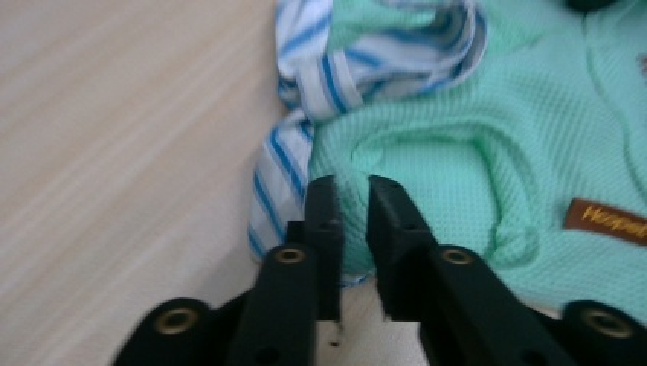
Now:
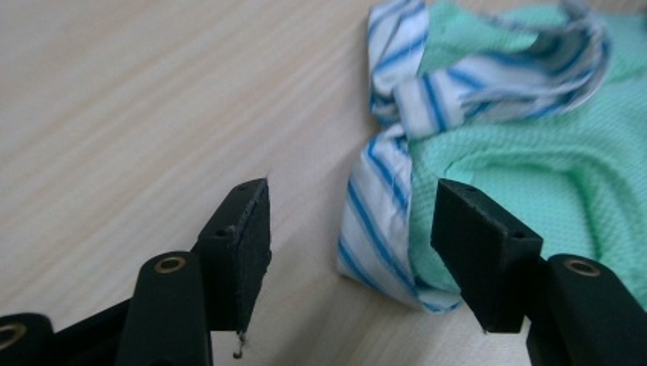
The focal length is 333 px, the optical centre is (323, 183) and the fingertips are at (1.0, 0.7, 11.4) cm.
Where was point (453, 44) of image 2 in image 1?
[358, 23]
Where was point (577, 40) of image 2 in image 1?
[459, 14]
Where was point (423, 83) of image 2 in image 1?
[322, 65]
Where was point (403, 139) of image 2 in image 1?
[307, 123]
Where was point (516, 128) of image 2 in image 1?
[413, 104]
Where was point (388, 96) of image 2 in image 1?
[291, 80]
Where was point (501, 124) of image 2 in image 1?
[399, 100]
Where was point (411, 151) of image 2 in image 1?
[315, 135]
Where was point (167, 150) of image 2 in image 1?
[73, 139]
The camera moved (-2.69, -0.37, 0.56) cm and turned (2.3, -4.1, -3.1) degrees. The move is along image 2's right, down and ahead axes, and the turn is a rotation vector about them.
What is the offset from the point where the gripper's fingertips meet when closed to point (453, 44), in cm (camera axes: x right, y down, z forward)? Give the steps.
Same point in image 1: (358, 23)
Lens distortion: small
With the camera's turn undone = (358, 23) rotated by (-2.3, 4.1, 3.1) degrees = (390, 40)
Disparity in x = 390 - 453 = -63 px
Pixels from centre = 390 - 323 = 67 px
Depth = (focal length * move right - pixels from centre * move ahead) / disparity = (333 * (-2.69) - 67 * 0.56) / (-63) = (-895.77 - 37.52) / (-63) = -933.29 / (-63) = 14.8 cm
Right of the camera = (x - centre x) * depth / focal length = (453 - 323) * 14.8 / 333 = 5.8 cm
Down from the camera = (y - centre y) * depth / focal length = (44 - 183) * 14.8 / 333 = -6.2 cm
Offset = (right, down, depth) - fingertips = (5.8, -6.2, 14.8) - (1.0, 0.7, 11.4) = (4.8, -6.9, 3.4) cm
Would the fingertips close on that exact spot? no
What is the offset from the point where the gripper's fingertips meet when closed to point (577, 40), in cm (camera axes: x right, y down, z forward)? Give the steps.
Same point in image 1: (459, 14)
Lens distortion: small
With the camera's turn undone = (459, 14) rotated by (-2.3, 4.1, 3.1) degrees = (494, 33)
Disparity in x = 494 - 577 = -83 px
Pixels from centre = 494 - 323 = 171 px
Depth = (focal length * move right - pixels from centre * move ahead) / disparity = (333 * (-2.69) - 171 * 0.56) / (-83) = (-895.77 - 95.76) / (-83) = -991.53 / (-83) = 11.9 cm
Right of the camera ≈ 9.2 cm
Down from the camera ≈ -5.2 cm
Offset = (right, down, depth) - fingertips = (9.2, -5.2, 11.9) - (1.0, 0.7, 11.4) = (8.2, -5.9, 0.5) cm
Would the fingertips close on that exact spot? no
